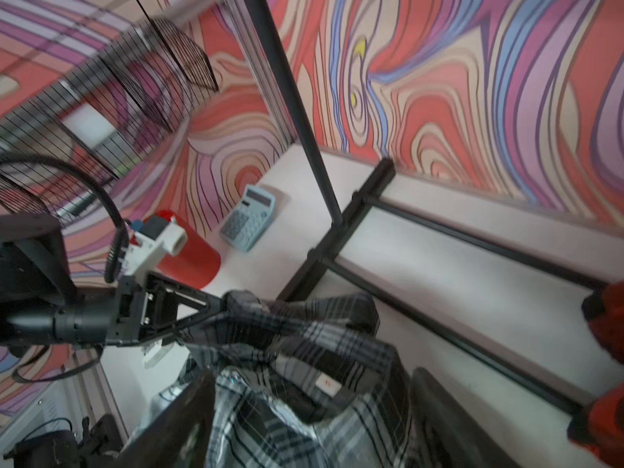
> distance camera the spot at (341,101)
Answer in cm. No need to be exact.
63
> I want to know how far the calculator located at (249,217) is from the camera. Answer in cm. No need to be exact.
65
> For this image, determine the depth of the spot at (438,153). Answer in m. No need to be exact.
0.55
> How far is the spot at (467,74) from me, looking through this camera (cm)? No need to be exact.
42
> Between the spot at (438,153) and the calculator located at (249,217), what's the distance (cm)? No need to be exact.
45
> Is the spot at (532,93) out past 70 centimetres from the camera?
No.
